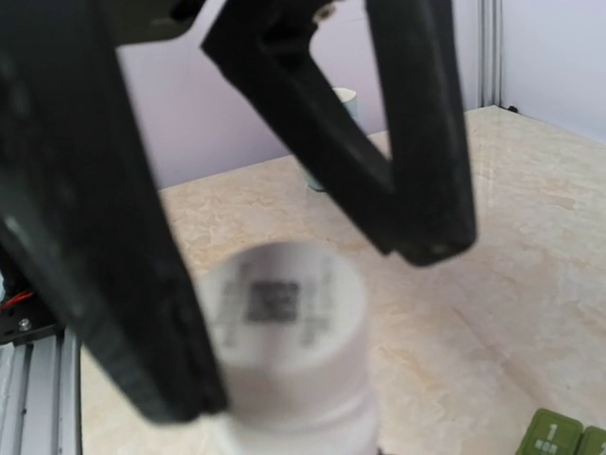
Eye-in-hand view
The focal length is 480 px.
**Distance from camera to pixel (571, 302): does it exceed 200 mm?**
yep

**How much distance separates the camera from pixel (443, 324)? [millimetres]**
Around 362 mm.

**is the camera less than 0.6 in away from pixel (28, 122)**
nope

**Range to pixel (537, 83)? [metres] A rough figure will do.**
I'd say 0.76 m.

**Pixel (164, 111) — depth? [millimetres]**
Its depth is about 668 mm.

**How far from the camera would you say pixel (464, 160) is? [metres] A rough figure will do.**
The depth is 0.07 m.

